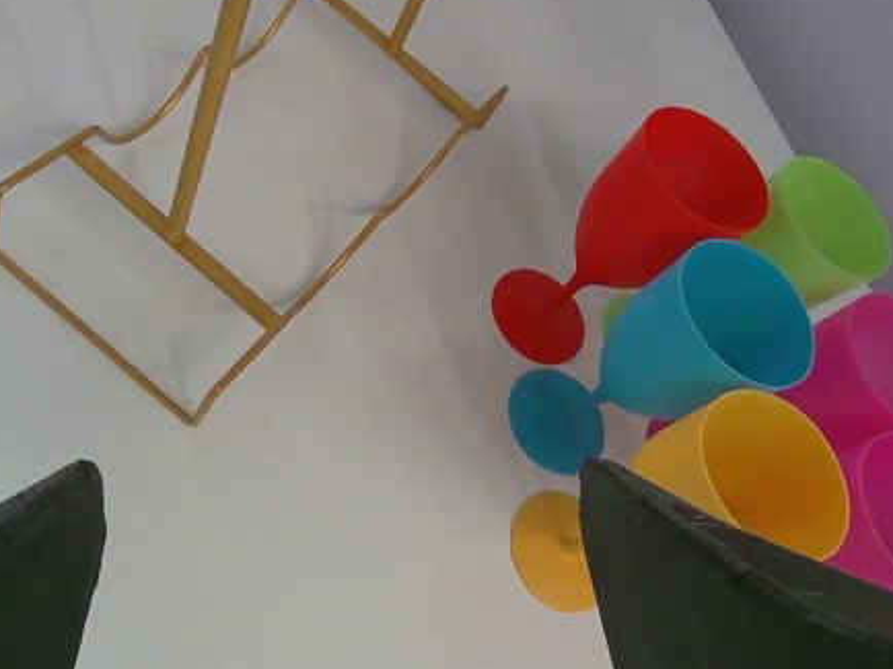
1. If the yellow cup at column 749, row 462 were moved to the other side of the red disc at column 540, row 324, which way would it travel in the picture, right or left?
Left
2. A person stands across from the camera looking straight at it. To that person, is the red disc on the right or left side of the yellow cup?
Right
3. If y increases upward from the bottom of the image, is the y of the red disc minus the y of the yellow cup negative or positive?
Positive
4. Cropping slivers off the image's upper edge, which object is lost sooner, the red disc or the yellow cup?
The red disc
